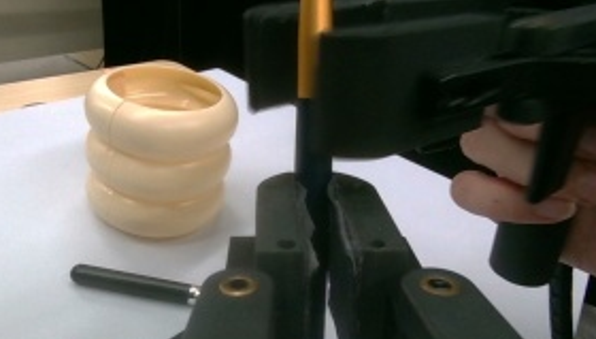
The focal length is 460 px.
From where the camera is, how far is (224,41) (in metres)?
1.385

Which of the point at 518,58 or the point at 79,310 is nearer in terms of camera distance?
the point at 518,58

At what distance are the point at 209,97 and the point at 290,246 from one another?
0.281 meters

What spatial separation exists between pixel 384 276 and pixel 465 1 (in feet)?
0.347

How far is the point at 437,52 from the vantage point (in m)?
0.089

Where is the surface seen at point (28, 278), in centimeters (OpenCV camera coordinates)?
(-16.4, 6.6, 26.7)

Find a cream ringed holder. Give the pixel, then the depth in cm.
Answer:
(160, 152), 28.4 cm

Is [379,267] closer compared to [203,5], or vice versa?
[379,267]

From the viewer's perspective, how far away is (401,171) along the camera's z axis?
0.508 metres

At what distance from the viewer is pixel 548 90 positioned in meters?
0.102

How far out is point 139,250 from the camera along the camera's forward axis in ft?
1.020

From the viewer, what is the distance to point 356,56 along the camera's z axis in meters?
0.083

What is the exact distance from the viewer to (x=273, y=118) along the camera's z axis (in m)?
0.557

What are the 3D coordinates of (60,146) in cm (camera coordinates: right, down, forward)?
(-21.2, -2.1, 39.9)

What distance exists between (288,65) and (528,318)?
32.3 cm

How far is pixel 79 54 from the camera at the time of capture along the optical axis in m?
1.655

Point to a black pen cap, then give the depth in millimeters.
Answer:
(135,282), 274 millimeters

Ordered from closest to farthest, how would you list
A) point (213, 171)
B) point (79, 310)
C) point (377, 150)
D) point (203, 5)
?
point (377, 150)
point (79, 310)
point (213, 171)
point (203, 5)
